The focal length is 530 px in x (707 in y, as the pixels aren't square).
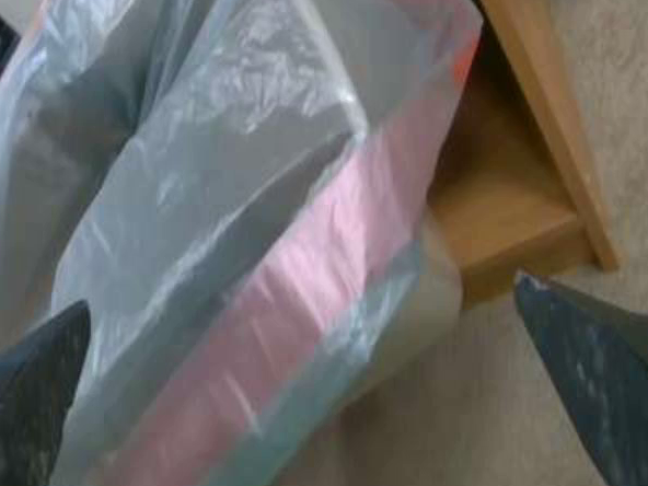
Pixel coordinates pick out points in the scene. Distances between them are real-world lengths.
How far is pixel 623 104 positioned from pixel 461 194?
172 mm

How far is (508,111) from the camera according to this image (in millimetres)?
592

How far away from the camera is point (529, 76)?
390 mm

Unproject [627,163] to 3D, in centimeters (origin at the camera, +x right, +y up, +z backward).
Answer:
(28.9, 5.7, -54.6)

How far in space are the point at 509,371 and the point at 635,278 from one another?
4.75 inches

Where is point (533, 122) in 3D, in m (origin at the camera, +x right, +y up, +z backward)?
(0.207, 0.091, -0.559)

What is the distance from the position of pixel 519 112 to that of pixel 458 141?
0.067 meters

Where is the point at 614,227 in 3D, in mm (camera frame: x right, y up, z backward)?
(267, 11, -525)

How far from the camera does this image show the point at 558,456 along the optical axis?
18.08 inches

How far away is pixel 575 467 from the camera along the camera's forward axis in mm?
448

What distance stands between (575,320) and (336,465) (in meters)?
0.514

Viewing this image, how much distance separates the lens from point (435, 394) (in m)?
0.556

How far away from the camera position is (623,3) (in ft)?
2.066

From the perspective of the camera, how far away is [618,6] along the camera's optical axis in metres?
0.633

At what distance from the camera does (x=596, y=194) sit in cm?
49.5

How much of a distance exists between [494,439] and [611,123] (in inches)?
10.80

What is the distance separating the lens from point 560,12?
0.680m
